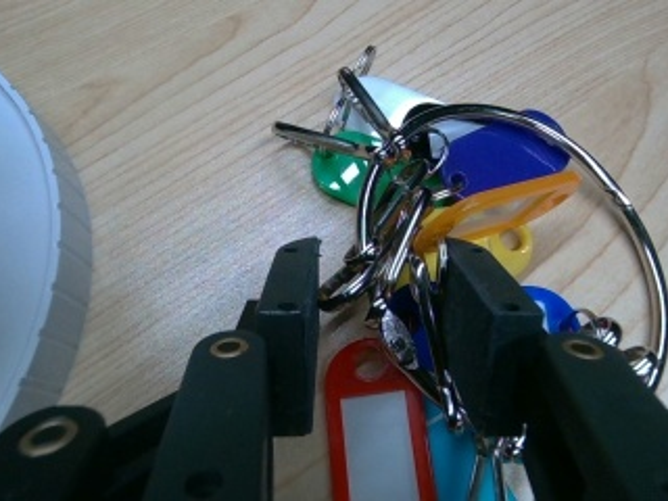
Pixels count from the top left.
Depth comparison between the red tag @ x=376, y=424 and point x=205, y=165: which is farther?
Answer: Point x=205, y=165 is deeper.
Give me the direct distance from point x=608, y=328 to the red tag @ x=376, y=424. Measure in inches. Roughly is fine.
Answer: Just about 2 in.
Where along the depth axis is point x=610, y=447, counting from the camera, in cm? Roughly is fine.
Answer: Its depth is about 5 cm.
